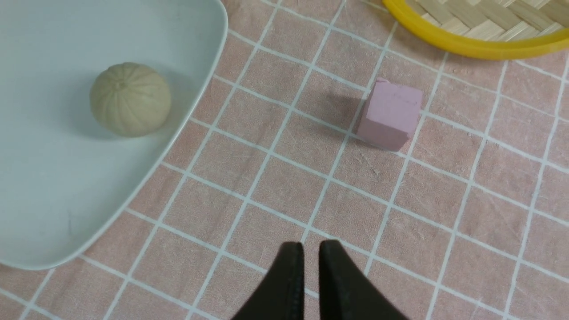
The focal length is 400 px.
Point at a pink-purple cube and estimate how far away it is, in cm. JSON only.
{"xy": [390, 113], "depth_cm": 27.6}
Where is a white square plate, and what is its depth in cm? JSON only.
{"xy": [54, 186], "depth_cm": 28.5}
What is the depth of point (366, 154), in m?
0.304
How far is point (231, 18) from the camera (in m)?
0.335
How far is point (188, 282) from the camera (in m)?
0.269
